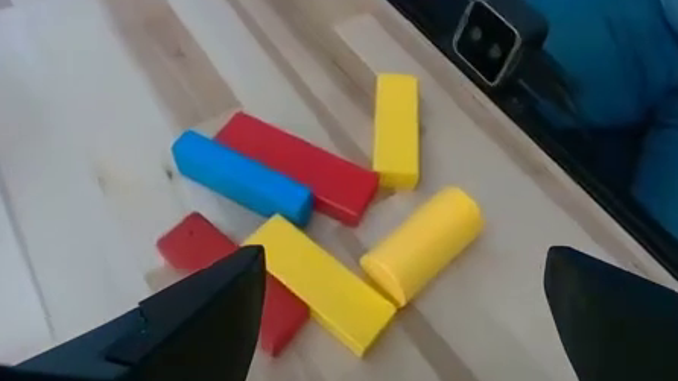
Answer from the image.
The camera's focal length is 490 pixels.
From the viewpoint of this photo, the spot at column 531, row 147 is 30 cm away.
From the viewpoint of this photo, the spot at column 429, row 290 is 24 cm away.
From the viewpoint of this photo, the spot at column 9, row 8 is 33 cm away.
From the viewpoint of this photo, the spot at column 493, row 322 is 24 cm away.
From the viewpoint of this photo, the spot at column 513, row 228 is 27 cm away.
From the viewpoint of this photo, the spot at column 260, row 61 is 32 cm away.
